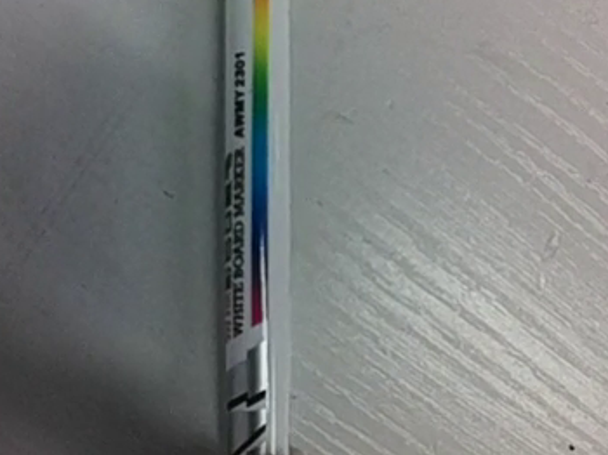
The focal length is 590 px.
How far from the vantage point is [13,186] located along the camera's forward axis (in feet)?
0.32

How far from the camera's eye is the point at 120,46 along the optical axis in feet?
0.33

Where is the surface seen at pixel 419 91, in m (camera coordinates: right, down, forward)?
(0.021, -0.024, 0.102)

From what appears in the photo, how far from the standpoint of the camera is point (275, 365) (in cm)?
9.7

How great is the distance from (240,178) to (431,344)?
4.4 centimetres

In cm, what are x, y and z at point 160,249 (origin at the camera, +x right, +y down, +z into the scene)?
(-2.4, 0.4, 9.9)

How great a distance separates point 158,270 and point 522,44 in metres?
0.08

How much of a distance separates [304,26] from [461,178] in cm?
3.9

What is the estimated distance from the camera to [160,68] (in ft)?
0.33

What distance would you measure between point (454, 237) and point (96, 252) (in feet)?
0.20

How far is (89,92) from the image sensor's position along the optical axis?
99 mm

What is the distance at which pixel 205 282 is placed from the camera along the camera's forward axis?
0.326 feet

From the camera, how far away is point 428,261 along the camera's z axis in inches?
4.01

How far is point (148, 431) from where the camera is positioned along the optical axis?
0.323ft

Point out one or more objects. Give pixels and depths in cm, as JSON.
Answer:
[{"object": "white marker", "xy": [252, 216], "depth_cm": 9.5}]
